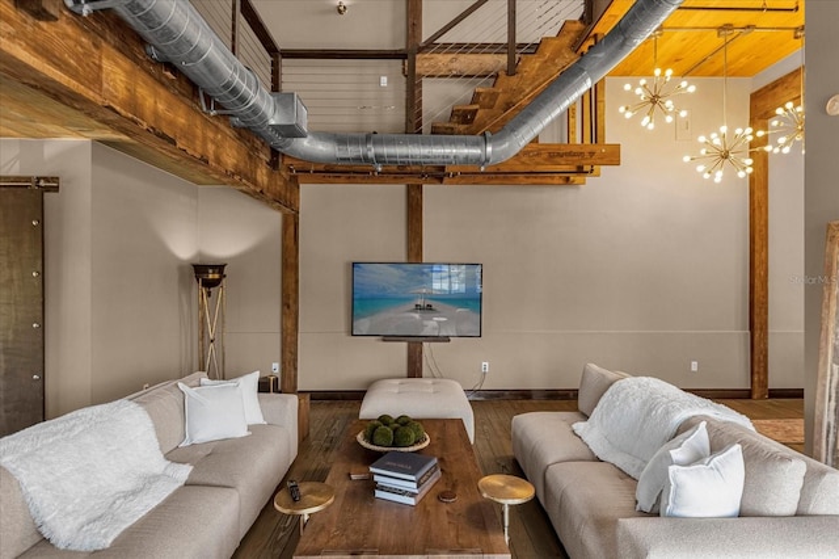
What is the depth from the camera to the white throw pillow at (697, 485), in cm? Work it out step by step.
Opposite edges: (662, 491), (743, 491)
Physical size parallel to the image plane ≈ 30.5 cm
Size in pixels = 743 - 662 = 81 px
Focal length ≈ 460 px
Depth = focal length × physical size / size in pixels = 460 × 30.5 / 81 = 173.2 cm
